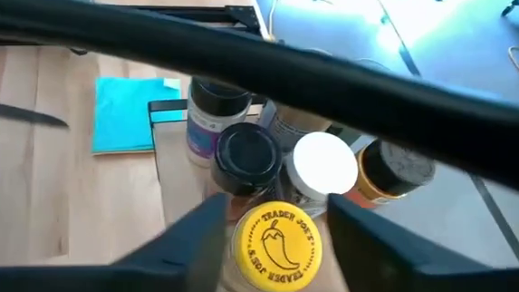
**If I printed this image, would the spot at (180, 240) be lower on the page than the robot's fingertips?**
Yes.

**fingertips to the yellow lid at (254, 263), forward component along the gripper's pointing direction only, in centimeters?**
I'd say 2.3 centimeters.

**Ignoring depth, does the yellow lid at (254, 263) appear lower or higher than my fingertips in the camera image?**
In the camera image, the yellow lid at (254, 263) appears lower than the fingertips.

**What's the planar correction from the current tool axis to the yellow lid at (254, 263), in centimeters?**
You'd move 0.9 centimeters left and 4.7 centimeters down.

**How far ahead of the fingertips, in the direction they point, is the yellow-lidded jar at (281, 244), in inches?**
Something like 1.2 inches.

